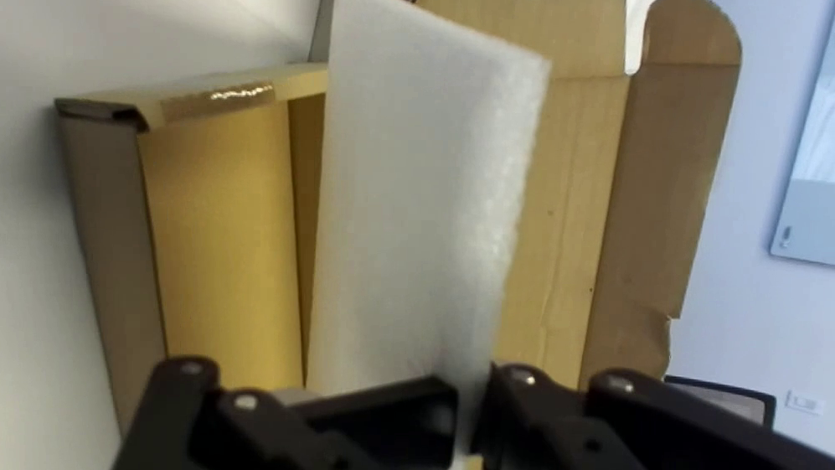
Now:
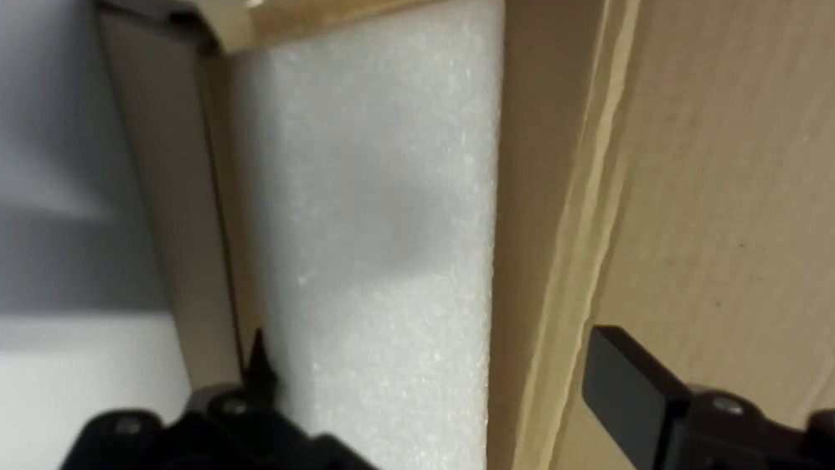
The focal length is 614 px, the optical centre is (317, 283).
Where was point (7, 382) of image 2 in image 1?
out of view
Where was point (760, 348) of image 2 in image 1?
[510, 337]
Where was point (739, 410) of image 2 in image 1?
on the gripper
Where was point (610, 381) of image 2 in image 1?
on the gripper
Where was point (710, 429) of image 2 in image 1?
on the gripper
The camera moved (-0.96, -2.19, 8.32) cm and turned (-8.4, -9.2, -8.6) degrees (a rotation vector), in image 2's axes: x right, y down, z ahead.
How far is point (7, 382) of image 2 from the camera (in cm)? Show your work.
Same point in image 1: out of view, so can't triangulate
Depth ≈ 14.4 cm
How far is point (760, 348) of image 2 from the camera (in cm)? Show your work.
Same point in image 1: (510, 337)
Lens distortion: small
With the camera's turn undone = (510, 337) rotated by (8.4, 9.2, 8.6) degrees = (619, 285)
Disparity in x = 619 - 760 = -141 px
Pixels from centre = 619 - 317 = 302 px
Depth = (focal length × move right - pixels from centre × move ahead) / disparity = (614 × (-0.96) - 302 × 8.32) / (-141) = (-589.44 - 2512.64) / (-141) = -3102.08 / (-141) = 22.0 cm
